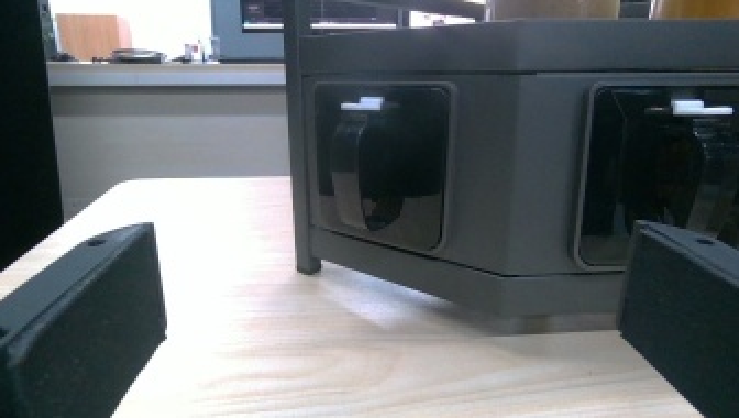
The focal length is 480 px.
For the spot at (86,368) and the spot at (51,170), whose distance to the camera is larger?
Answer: The spot at (51,170)
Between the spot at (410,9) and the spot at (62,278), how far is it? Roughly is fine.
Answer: 36 centimetres
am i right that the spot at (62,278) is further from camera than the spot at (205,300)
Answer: No
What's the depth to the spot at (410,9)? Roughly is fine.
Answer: 38 centimetres
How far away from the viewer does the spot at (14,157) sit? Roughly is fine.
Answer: 118 centimetres
